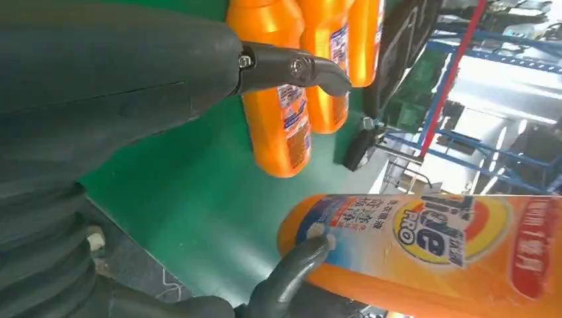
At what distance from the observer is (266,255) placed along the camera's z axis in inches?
26.79

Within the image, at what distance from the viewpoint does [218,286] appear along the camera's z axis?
0.523 metres

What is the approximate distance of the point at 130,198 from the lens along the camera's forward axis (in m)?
0.267

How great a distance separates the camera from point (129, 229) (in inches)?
11.10

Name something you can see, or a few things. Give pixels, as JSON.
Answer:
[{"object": "bottle", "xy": [431, 246]}]

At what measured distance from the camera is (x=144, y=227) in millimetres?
298

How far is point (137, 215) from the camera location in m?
0.283
